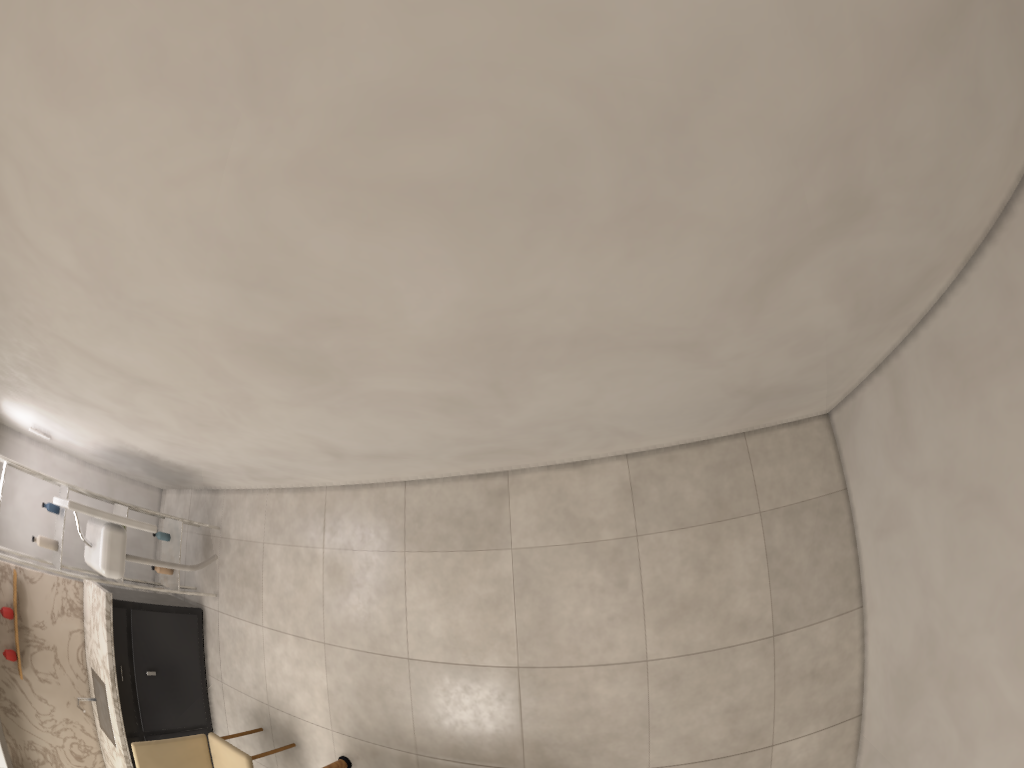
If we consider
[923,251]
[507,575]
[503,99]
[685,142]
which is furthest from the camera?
[507,575]

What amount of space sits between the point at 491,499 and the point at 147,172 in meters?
1.884

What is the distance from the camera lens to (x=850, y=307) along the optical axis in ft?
2.537

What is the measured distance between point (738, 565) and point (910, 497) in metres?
0.826

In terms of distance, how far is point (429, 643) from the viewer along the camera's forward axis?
1721 mm

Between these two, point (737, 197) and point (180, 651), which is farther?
point (180, 651)

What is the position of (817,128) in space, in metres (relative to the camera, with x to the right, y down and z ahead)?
(0.438, -0.366, 0.371)

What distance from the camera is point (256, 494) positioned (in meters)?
2.443

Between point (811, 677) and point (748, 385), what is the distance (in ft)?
4.796

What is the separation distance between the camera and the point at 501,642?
5.378ft

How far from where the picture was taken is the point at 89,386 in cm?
90.8

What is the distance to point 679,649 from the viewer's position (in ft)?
4.589

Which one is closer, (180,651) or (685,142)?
(685,142)

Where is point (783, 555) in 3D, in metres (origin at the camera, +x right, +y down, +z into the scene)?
(1.237, 0.782, 1.416)

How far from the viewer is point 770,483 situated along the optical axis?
1.569 m

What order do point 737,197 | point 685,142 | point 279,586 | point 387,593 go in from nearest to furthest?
point 685,142, point 737,197, point 387,593, point 279,586

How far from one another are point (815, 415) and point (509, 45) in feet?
6.730

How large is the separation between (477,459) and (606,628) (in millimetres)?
987

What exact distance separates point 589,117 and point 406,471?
5.987 feet

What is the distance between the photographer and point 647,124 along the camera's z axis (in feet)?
1.362

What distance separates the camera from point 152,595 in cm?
203.1

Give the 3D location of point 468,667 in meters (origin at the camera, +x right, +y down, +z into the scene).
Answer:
(-0.214, 1.394, 1.621)
